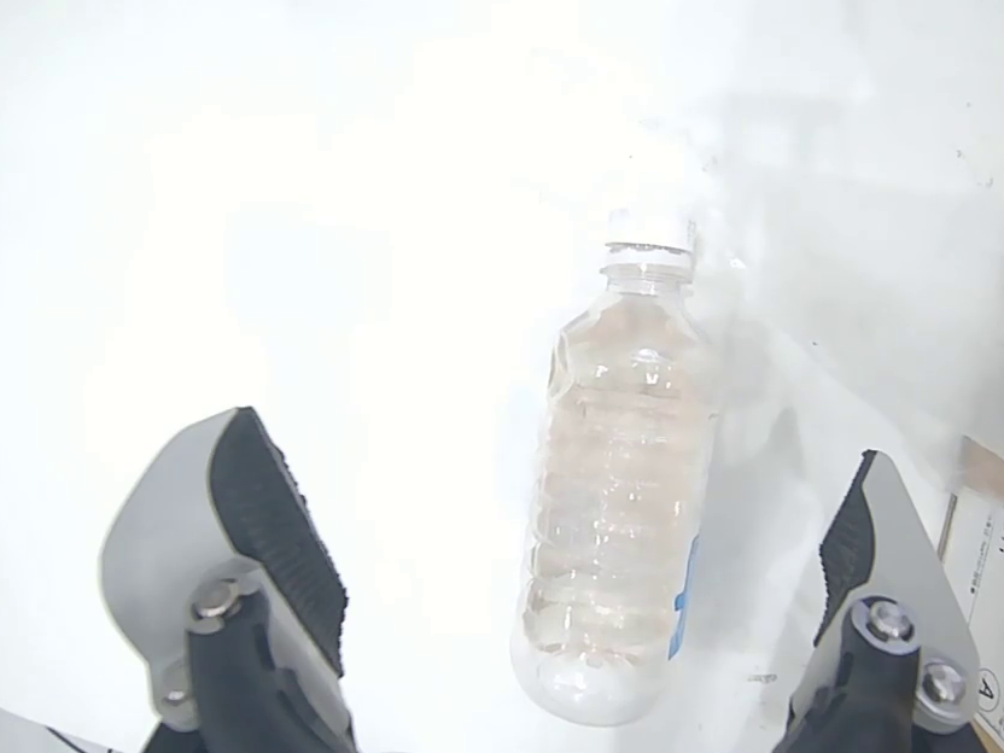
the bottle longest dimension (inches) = 6.9
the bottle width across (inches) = 2.2
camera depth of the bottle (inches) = 7.1
